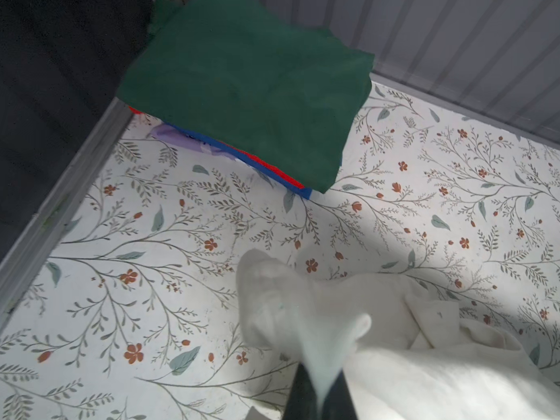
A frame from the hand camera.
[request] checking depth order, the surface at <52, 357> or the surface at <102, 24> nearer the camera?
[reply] the surface at <52, 357>
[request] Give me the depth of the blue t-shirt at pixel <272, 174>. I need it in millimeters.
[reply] approximately 365 mm
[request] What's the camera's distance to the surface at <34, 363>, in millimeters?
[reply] approximately 300 mm
